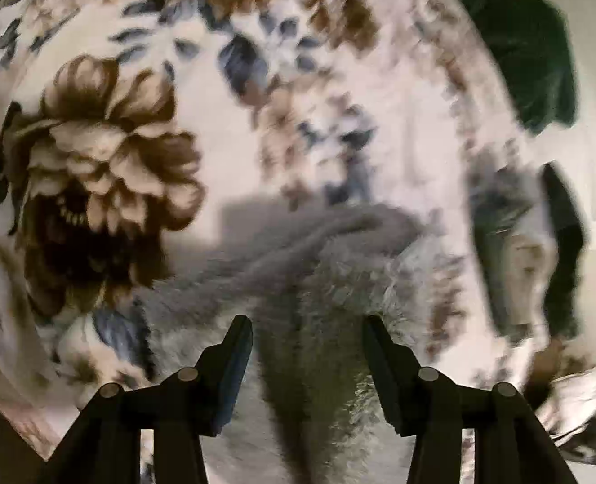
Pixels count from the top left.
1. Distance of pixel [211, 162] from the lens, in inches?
Approximately 6.4 inches.
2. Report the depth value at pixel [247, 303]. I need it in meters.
Approximately 0.163 meters.
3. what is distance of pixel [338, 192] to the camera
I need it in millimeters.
Approximately 216 millimeters.
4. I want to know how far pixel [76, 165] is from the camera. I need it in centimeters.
Approximately 11.5 centimeters.
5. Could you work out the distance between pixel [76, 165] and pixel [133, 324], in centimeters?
Approximately 10.0 centimeters.
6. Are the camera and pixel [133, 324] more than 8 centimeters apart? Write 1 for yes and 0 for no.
1
